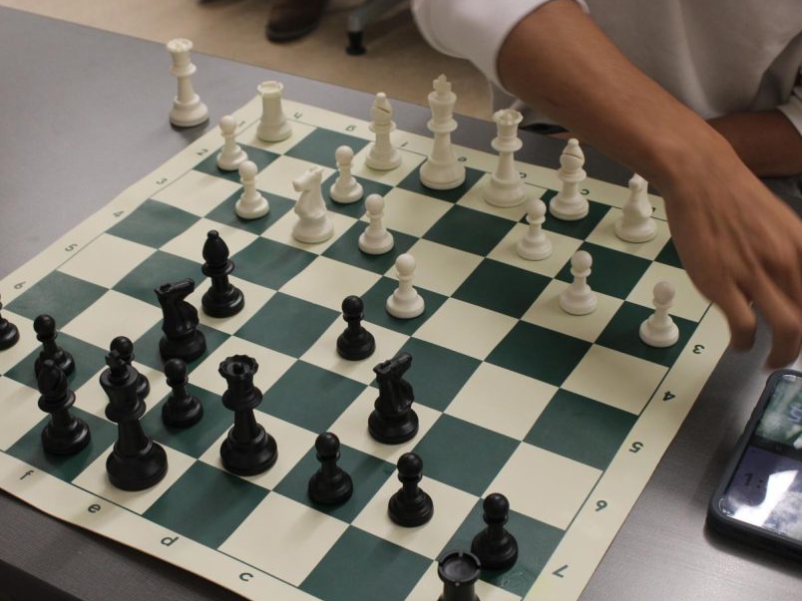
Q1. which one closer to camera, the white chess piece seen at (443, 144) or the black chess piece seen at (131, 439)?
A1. the black chess piece

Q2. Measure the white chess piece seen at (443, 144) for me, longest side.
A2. 9 centimetres

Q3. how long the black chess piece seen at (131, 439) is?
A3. 9 centimetres

